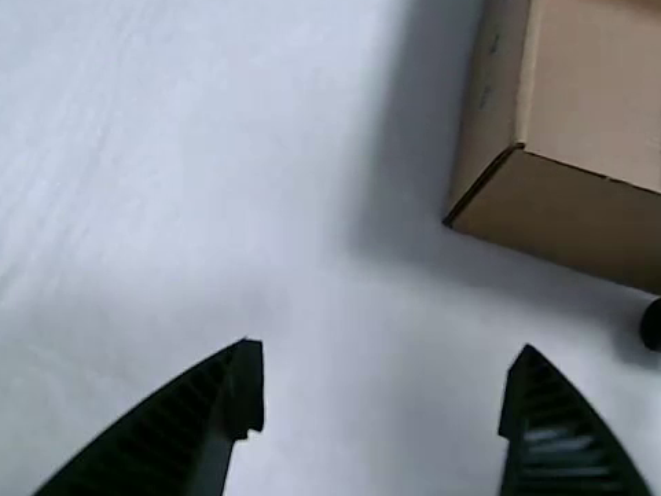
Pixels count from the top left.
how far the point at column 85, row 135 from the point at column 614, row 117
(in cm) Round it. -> 21 cm
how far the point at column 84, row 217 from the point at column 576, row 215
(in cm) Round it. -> 16 cm
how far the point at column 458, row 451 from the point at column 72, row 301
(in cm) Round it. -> 13 cm
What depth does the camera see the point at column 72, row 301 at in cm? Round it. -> 19 cm
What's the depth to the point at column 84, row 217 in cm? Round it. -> 20 cm
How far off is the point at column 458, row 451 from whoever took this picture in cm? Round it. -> 19 cm
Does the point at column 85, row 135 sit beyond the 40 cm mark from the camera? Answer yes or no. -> no
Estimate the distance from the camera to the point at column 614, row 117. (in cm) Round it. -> 27 cm
